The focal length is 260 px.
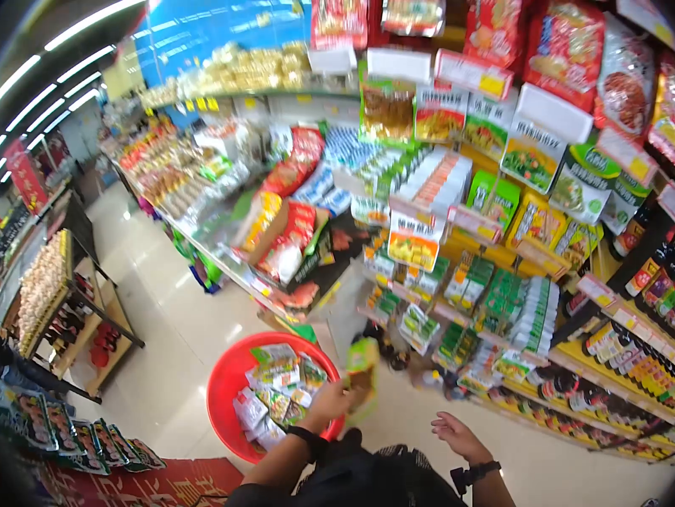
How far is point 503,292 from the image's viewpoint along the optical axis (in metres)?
0.637

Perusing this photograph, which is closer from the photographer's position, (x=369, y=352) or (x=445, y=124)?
(x=445, y=124)

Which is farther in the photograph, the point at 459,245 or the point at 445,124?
the point at 459,245

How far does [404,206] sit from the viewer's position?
45.3cm

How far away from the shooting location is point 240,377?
0.901m

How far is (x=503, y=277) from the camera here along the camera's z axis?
663mm

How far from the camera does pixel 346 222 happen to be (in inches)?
39.76

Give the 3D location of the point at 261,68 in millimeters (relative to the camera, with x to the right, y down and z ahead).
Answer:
(-318, -757, 836)

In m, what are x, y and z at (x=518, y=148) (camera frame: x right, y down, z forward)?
(0.338, -0.199, 0.371)

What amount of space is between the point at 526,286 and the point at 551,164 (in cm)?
43.7

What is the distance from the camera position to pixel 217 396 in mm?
754

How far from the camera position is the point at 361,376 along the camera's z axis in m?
0.563

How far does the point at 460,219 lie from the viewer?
0.391 metres

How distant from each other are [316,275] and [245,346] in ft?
1.333

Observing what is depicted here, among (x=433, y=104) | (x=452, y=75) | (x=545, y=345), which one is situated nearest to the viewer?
(x=452, y=75)

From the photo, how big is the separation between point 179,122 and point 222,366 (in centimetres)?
243.5

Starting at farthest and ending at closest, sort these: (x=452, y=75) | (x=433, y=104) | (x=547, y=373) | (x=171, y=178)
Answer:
(x=171, y=178)
(x=547, y=373)
(x=433, y=104)
(x=452, y=75)

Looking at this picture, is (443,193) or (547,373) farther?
(547,373)

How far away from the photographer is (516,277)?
2.140ft

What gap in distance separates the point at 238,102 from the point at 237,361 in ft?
5.222

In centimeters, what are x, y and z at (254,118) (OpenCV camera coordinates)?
(-54.2, -87.2, 146.4)

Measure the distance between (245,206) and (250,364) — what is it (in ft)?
2.209

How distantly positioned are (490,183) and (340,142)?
82.8 cm
